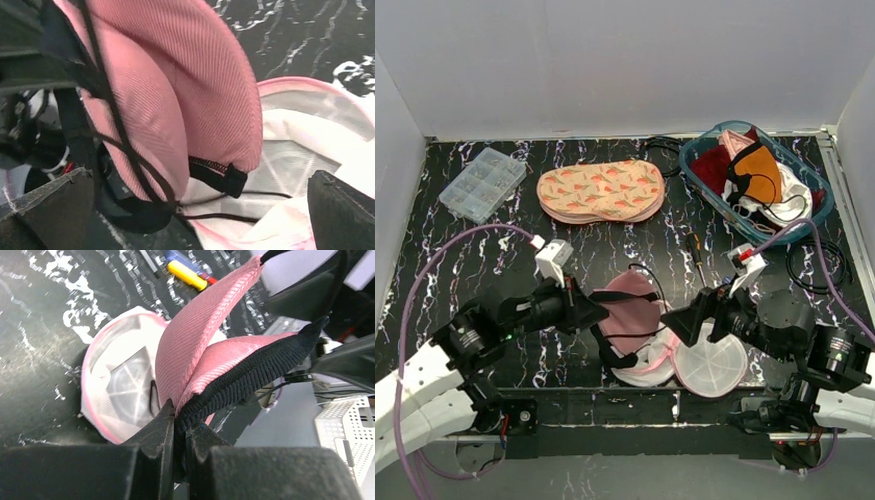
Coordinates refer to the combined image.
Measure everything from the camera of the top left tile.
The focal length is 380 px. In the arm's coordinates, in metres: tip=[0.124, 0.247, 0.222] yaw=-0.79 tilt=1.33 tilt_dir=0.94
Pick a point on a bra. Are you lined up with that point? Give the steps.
Bra: at (170, 67)
Going straight down, the gripper lands at: (344, 237)
Offset right in the picture ≈ -0.028 m
Offset up in the picture ≈ 0.067 m
Picture right, in the arm's axes = (cos(yaw), sin(yaw)) = (cos(-0.79), sin(-0.79)) = (0.704, -0.710)
Picture up, in the arm's axes = (-sin(yaw), cos(yaw)) = (0.710, 0.704)
Move = offset right × picture right + offset up × picture up = -0.028 × (0.704, -0.710) + 0.067 × (0.710, 0.704) = (0.028, 0.067) m
New position = tip + move = (0.124, 0.247) + (0.028, 0.067) = (0.152, 0.314) m
Length of the move = √(0.028² + 0.067²) = 0.073 m
Lined up (within 0.02 m)? 0.073 ≥ 0.02, so no
